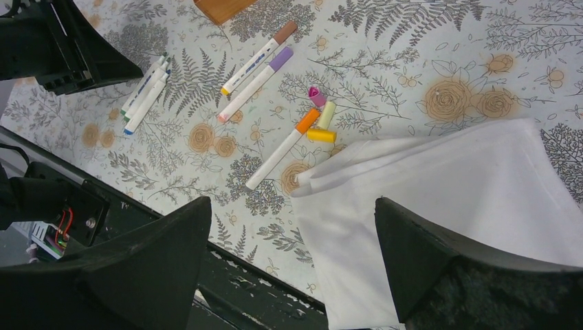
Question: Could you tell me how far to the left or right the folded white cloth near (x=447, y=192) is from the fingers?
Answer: Should be 13.0 cm right.

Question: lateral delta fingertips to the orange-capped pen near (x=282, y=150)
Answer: I'd say 1.3 cm left.

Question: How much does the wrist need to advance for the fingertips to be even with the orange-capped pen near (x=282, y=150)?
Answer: 14.6 cm in the pointing direction.

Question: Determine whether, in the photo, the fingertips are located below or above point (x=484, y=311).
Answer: In the photo, the fingertips are above point (x=484, y=311).

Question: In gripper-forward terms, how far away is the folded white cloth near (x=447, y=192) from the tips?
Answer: Around 6.3 cm forward.

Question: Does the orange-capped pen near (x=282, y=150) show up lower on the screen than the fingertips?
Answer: No.

